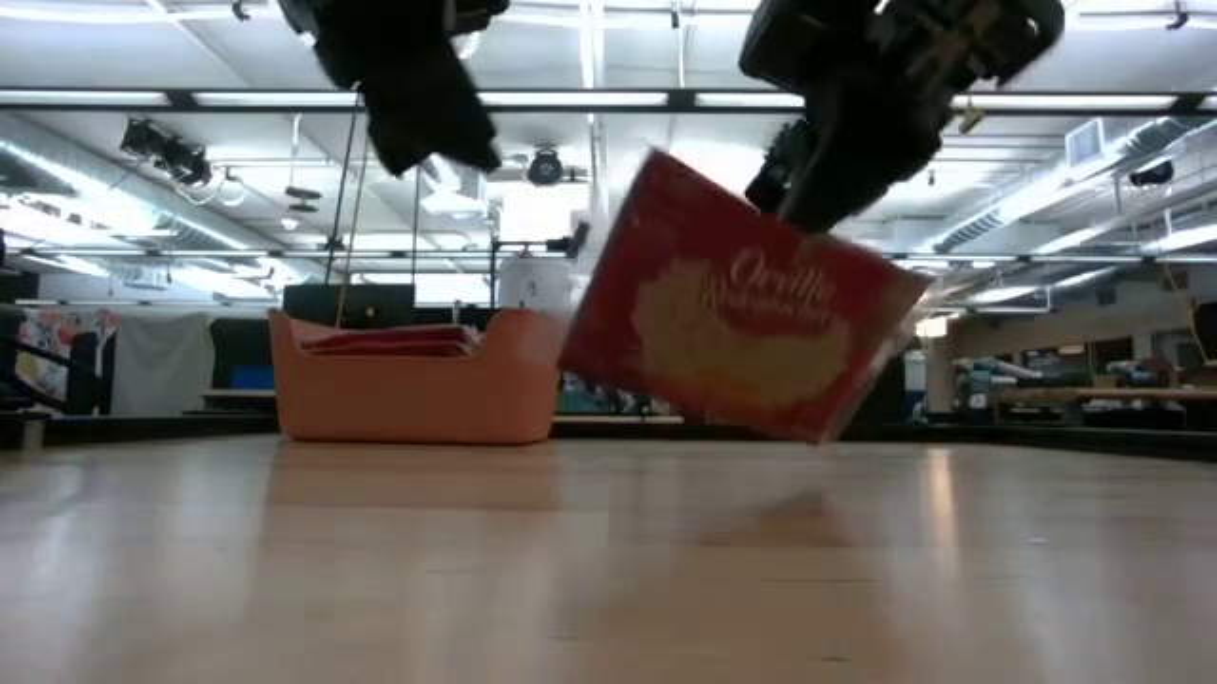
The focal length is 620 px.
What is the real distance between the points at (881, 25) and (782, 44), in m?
0.047
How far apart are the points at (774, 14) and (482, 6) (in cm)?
16.1
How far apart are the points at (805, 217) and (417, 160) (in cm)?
24.4
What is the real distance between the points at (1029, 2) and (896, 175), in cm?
8.1
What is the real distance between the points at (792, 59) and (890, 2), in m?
0.075
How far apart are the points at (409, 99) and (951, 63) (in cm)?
26.7
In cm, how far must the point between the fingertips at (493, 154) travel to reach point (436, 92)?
3.7
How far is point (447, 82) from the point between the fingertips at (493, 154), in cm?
3.7
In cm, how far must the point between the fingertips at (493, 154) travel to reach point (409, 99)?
4.4
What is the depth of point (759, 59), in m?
0.335
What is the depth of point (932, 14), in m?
0.267
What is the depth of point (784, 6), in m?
0.300
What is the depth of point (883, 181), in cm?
28.8
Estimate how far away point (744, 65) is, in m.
0.341
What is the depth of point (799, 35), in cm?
31.4
